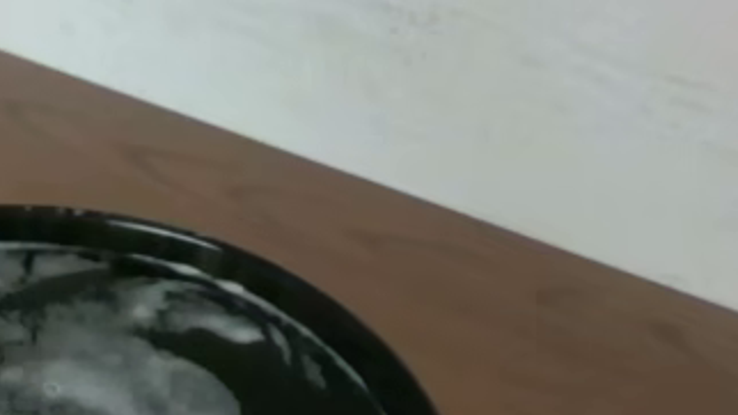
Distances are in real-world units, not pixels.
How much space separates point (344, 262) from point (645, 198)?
255mm

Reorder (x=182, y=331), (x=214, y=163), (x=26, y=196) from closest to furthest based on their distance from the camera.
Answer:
1. (x=182, y=331)
2. (x=26, y=196)
3. (x=214, y=163)

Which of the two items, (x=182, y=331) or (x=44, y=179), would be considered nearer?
(x=182, y=331)

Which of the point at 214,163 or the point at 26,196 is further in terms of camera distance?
the point at 214,163

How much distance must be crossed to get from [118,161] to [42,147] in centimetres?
5.4

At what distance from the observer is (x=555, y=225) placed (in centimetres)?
62.5

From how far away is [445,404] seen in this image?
1.305ft

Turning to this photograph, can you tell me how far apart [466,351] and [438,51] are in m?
0.256

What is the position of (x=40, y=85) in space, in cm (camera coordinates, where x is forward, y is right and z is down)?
(63.9, -28.3, -10.4)

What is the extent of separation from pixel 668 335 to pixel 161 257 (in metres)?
0.358

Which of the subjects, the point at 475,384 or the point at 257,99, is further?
the point at 257,99

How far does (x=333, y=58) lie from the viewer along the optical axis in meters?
0.620

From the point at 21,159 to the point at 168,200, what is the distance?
0.352ft

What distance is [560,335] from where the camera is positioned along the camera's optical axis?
1.626 ft

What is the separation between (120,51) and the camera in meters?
0.668

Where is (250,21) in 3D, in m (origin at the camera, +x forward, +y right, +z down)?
(0.626, -0.098, -0.153)

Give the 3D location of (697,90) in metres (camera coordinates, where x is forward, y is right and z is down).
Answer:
(0.559, 0.241, -0.085)

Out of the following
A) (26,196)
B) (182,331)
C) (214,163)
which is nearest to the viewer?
(182,331)

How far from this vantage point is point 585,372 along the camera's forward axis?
0.464 metres

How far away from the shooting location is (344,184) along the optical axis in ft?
2.046

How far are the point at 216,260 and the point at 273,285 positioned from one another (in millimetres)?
37

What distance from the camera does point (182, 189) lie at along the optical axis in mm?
539

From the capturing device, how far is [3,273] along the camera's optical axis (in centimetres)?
38.5
